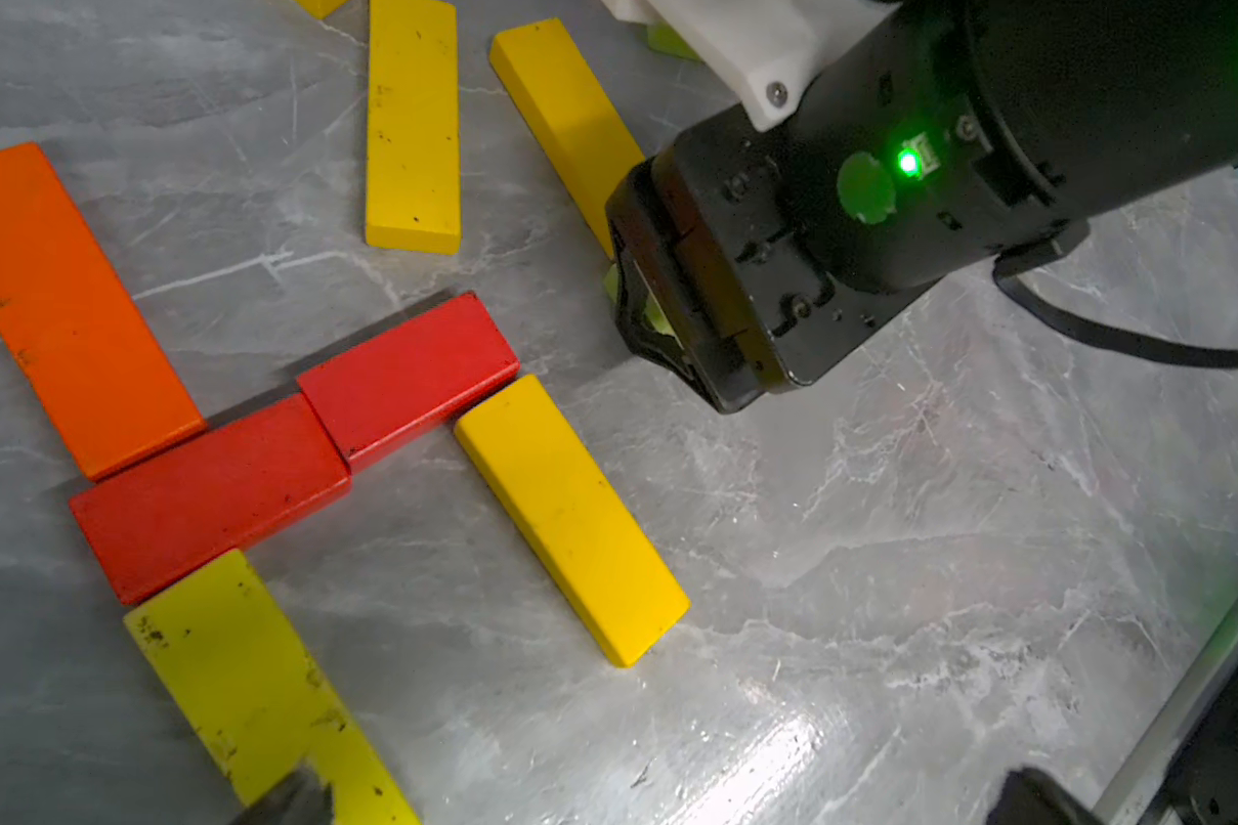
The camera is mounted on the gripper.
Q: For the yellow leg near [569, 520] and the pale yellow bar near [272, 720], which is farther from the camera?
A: yellow leg
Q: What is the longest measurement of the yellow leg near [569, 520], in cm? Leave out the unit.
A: 9.0
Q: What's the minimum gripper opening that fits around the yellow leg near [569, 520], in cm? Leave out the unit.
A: 3.1
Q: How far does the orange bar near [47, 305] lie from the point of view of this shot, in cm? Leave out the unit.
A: 18.2
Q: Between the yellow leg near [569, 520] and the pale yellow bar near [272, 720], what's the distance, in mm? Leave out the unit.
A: 92
